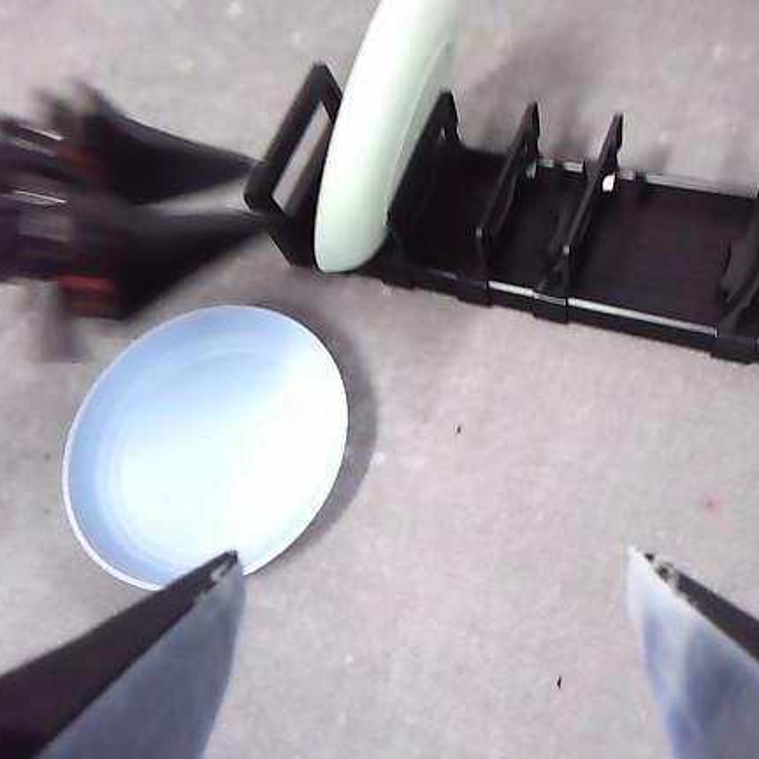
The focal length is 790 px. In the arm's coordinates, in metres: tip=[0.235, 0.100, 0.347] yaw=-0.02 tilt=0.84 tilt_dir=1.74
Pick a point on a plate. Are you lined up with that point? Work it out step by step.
Plate: pixel (204, 443)
Where the gripper would land, going straight down: (568, 730)
Offset right in the picture: about -0.238 m
Offset up in the picture: about 0.184 m
Picture right, in the arm's axes = (cos(yaw), sin(yaw)) = (cos(-0.02), sin(-0.02)) = (1.000, -0.020)
Picture up, in the arm's axes = (-sin(yaw), cos(yaw)) = (0.020, 1.000)
Move = offset right * picture right + offset up * picture up = -0.238 * (1.000, -0.020) + 0.184 * (0.020, 1.000) = (-0.234, 0.189) m
New position = tip + move = (0.235, 0.100) + (-0.234, 0.189) = (0.001, 0.289) m
Distance to move = sqrt((-0.234)^2 + 0.189^2) = 0.301 m
Lined up (within 0.02 m)? 0.301 >= 0.02, so no
